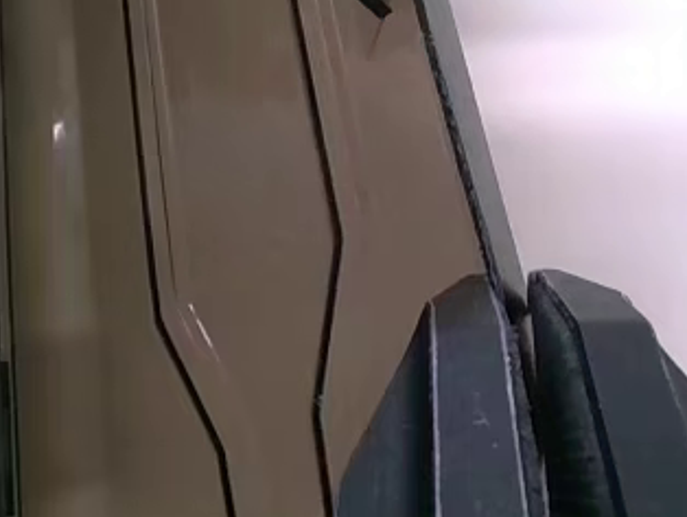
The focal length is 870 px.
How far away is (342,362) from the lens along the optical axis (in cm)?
12.6

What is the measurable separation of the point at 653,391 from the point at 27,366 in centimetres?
10.6

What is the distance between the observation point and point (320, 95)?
0.134 meters

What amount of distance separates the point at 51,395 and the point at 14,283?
0.067 ft

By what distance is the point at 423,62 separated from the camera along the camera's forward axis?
0.377 ft

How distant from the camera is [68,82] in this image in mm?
158

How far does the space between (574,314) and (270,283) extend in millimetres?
65

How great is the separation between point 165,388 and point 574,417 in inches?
3.29

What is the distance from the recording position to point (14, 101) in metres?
0.157

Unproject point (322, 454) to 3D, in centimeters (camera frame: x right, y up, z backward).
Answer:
(-0.3, -2.8, -12.6)

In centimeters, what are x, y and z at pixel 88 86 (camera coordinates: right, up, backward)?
(-4.5, 3.1, -15.6)

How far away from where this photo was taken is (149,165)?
14.8 cm

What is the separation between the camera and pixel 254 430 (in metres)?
0.132

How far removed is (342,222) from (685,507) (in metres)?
0.077

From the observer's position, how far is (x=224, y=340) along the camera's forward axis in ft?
0.448

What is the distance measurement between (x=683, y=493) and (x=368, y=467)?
2.4 centimetres

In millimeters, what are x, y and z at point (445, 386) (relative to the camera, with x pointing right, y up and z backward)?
(9, -11, -73)

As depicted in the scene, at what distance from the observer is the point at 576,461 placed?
0.068 meters
